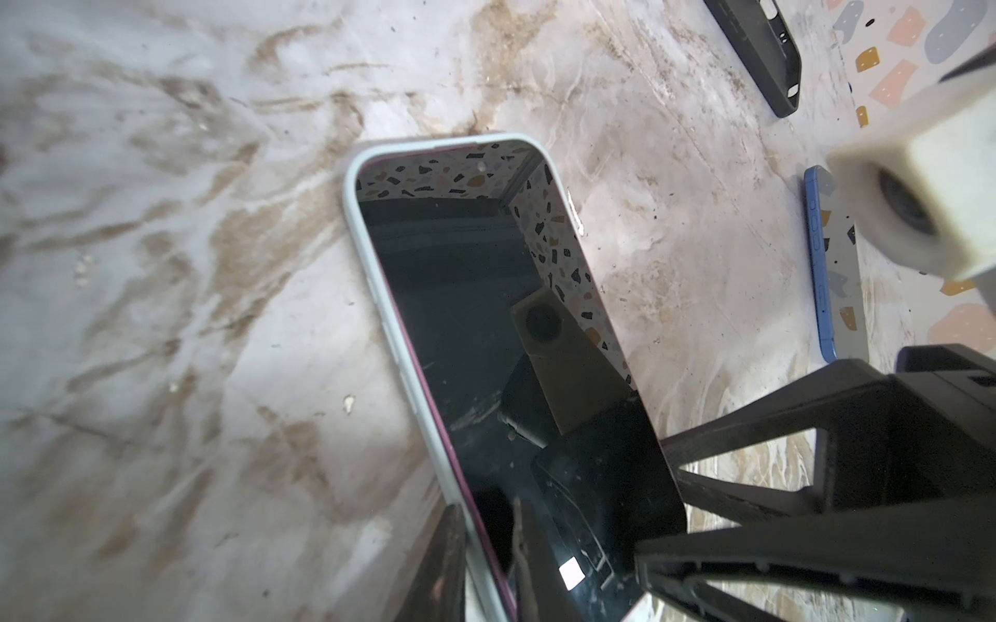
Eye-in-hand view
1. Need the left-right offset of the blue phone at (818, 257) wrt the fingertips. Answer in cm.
right by 24.9
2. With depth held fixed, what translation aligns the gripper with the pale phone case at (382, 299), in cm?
left by 2.9 and up by 5.0
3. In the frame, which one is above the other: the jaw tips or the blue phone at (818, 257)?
the blue phone at (818, 257)
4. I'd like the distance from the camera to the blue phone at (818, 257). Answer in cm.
26.3
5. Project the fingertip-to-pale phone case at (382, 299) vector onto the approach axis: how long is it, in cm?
3.0
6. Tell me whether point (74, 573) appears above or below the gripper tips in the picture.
below
